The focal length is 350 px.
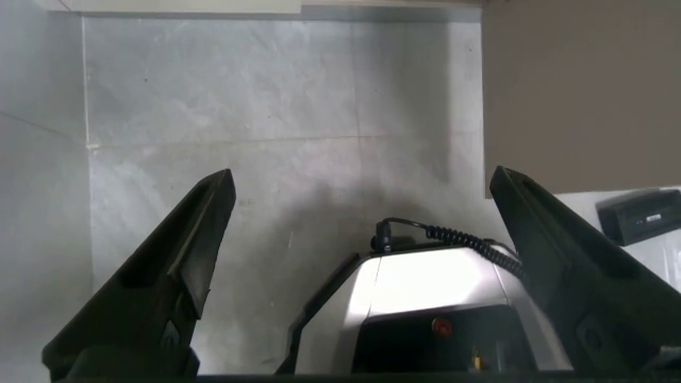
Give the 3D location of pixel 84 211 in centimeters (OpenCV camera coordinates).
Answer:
(-49.8, 2.7, 67.5)

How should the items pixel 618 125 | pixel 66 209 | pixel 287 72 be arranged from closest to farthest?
pixel 618 125 < pixel 66 209 < pixel 287 72

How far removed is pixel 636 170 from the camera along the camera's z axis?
1.577 ft

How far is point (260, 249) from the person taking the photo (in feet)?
2.426

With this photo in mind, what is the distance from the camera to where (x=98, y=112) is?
2.283 ft

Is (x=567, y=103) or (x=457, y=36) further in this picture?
(x=457, y=36)

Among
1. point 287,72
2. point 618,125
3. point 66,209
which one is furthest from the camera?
point 287,72

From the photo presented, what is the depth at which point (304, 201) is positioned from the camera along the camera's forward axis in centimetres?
75.9

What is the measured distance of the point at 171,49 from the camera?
2.366 feet

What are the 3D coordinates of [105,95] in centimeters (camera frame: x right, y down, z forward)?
(-47.3, -20.8, 69.9)

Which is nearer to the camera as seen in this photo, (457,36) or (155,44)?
(155,44)

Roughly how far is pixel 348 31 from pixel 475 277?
1.944 feet

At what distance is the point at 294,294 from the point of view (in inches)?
29.40

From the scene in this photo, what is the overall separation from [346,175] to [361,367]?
403 millimetres

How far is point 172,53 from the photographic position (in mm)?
722

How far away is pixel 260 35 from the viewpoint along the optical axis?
2.468 ft

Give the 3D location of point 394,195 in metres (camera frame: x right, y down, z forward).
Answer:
(0.128, -0.005, 0.790)

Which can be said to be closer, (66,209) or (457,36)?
(66,209)

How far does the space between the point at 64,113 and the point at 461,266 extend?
75.1cm

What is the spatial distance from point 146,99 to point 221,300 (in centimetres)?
44.7

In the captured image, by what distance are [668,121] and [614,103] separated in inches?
2.90

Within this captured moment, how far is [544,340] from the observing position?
0.528 metres

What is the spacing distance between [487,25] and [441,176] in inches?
12.97
